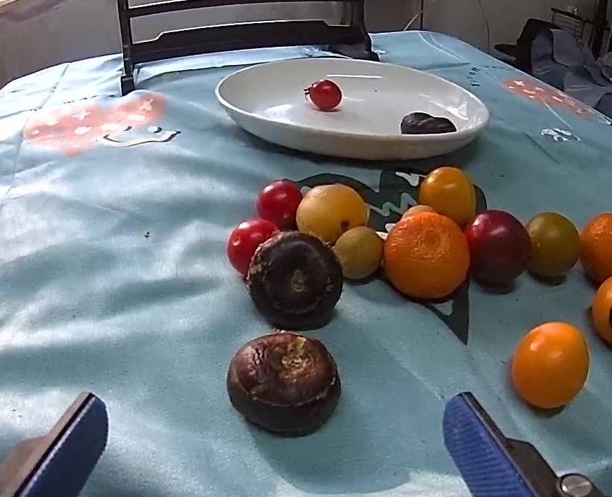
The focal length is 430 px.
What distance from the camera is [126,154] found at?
1.089ft

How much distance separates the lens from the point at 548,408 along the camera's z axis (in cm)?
16.0

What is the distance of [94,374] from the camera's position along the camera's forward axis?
0.17m

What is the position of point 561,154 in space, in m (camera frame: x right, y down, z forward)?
(0.252, -0.094, 0.361)

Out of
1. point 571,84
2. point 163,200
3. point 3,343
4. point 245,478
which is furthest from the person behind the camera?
point 571,84

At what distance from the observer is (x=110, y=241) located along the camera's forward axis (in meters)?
0.24

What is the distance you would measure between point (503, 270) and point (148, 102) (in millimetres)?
394

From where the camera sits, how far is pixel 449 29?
1.26m

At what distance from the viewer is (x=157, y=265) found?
0.23m

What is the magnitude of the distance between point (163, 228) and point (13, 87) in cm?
57.9

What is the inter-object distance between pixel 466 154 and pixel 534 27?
115.8cm

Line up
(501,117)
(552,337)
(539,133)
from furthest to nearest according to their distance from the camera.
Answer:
1. (501,117)
2. (539,133)
3. (552,337)

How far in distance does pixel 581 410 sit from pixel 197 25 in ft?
4.05

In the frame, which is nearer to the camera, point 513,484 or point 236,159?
point 513,484

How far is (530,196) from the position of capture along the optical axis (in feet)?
1.00

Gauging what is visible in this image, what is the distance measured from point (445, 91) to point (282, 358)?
1.262ft

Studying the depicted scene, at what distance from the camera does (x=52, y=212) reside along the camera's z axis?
10.36 inches

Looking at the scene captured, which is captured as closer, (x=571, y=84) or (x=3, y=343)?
(x=3, y=343)

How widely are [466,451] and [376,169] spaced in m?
0.24

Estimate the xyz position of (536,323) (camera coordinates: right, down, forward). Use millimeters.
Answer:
(122, 38, 202)

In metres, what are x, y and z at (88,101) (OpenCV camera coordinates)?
(-0.255, -0.181, 0.445)

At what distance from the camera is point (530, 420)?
156 millimetres
